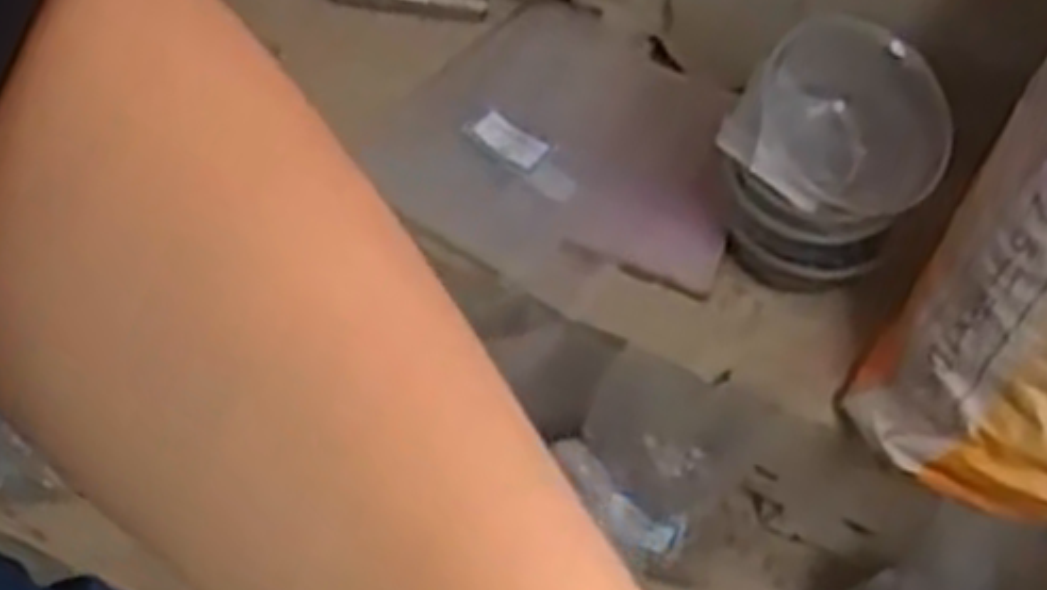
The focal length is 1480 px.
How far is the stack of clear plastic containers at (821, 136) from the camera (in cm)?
95.1
